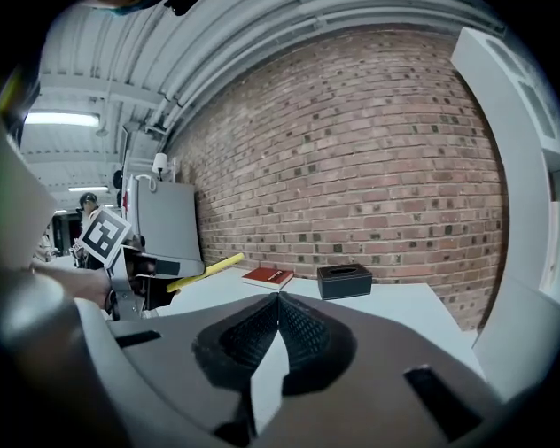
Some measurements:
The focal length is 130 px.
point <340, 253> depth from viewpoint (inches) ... 23.4
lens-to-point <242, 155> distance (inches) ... 33.4
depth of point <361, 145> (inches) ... 20.0
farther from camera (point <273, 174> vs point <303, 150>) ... point <273, 174>
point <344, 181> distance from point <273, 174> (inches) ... 15.2
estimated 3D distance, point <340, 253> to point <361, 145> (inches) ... 20.3
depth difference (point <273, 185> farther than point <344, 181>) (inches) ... 7.2
